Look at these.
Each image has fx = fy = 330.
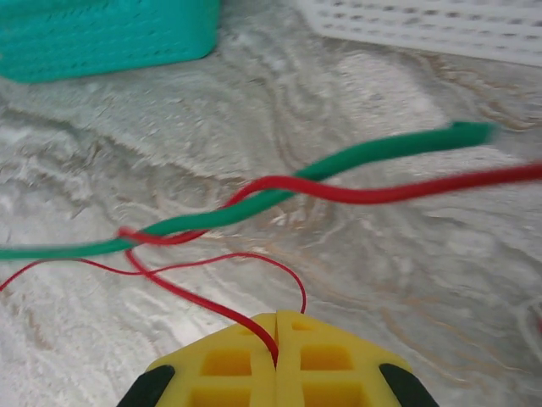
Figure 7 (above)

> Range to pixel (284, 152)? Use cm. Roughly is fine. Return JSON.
{"value_cm": 22}
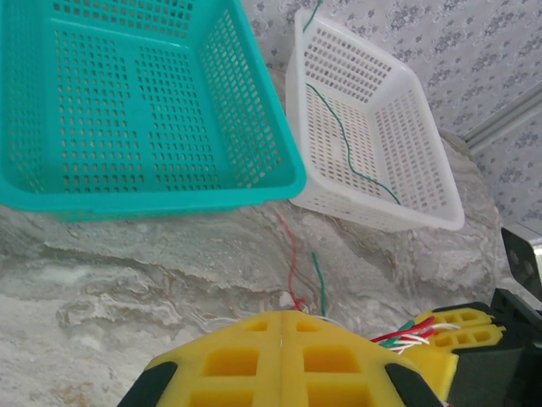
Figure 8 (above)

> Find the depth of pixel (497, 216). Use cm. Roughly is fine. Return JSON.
{"value_cm": 73}
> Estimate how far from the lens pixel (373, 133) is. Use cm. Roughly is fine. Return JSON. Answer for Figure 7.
{"value_cm": 21}
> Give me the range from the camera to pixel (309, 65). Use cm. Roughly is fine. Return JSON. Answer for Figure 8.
{"value_cm": 59}
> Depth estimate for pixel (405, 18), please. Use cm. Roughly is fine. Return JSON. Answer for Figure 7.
{"value_cm": 19}
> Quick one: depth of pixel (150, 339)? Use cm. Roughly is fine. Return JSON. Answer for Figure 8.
{"value_cm": 30}
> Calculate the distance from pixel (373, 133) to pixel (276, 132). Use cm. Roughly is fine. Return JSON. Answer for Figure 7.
{"value_cm": 6}
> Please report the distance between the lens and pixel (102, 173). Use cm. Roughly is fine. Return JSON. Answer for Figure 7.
{"value_cm": 25}
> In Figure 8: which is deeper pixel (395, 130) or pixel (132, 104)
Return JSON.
{"value": "pixel (395, 130)"}
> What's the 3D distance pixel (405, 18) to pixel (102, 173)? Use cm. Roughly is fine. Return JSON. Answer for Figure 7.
{"value_cm": 23}
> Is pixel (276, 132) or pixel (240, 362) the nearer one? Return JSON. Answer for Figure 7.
{"value": "pixel (240, 362)"}
